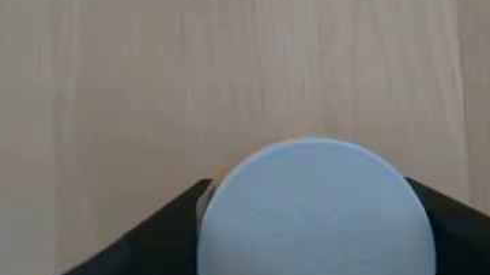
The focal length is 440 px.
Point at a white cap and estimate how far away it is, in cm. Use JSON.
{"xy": [316, 255], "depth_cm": 7.9}
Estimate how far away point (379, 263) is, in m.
0.079
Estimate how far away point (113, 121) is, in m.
0.153
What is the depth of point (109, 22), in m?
0.155
